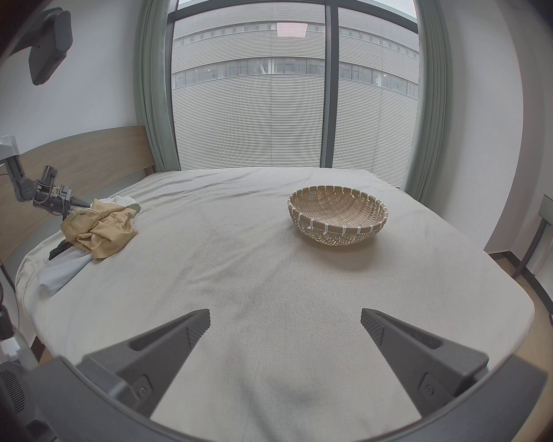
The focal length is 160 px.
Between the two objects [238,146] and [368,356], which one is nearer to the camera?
[368,356]

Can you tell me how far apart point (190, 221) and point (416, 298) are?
648 mm

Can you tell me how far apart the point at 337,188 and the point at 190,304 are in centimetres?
53.7

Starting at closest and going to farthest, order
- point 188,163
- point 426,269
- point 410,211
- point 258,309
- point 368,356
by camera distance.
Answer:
point 368,356, point 258,309, point 426,269, point 410,211, point 188,163

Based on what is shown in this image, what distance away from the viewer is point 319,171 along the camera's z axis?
1.158 m

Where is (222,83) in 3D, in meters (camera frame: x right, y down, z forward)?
(-0.483, -1.201, 1.156)

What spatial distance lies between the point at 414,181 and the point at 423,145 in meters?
0.343

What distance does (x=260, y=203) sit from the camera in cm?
62.9

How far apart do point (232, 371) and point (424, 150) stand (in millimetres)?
1829

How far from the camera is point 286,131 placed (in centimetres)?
135.1

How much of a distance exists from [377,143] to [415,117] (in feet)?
1.608

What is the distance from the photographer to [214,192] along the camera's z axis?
2.483ft

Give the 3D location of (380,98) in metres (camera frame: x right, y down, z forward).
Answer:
(0.878, -1.066, 1.058)

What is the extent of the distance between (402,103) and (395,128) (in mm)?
242

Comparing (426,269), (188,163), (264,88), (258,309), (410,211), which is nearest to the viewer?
(258,309)

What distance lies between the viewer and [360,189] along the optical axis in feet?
2.605

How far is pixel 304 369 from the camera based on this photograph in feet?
0.516

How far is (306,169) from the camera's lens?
121.7cm

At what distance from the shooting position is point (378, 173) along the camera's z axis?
1372 millimetres

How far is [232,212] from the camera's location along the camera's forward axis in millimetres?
564

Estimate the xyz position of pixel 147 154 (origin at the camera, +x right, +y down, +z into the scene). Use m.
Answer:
(-1.197, -0.623, 1.233)

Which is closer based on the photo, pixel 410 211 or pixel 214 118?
pixel 410 211
